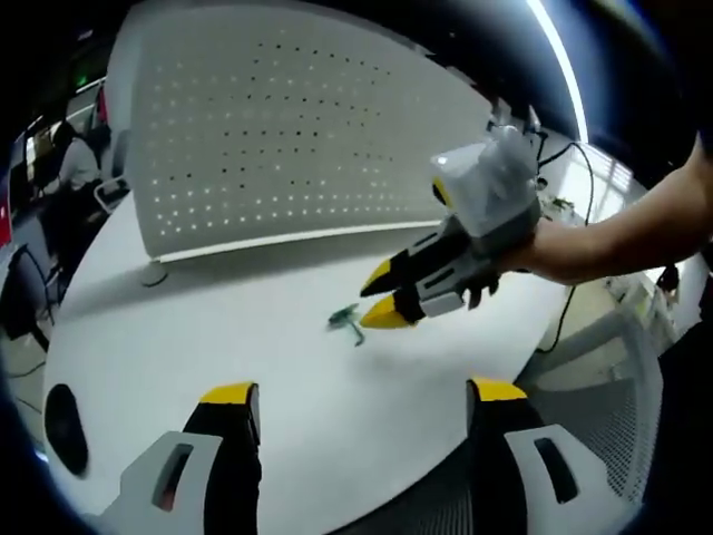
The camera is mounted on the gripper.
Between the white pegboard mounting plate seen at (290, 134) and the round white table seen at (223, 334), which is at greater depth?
The white pegboard mounting plate.

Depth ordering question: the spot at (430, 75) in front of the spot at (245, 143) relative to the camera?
No.

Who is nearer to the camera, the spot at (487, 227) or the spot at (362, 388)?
The spot at (487, 227).

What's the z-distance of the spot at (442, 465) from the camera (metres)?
0.147 metres.

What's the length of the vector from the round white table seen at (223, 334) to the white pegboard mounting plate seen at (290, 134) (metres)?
0.271 metres.

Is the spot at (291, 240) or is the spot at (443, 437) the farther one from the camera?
The spot at (291, 240).

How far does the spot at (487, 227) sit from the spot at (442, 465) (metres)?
0.199 metres.

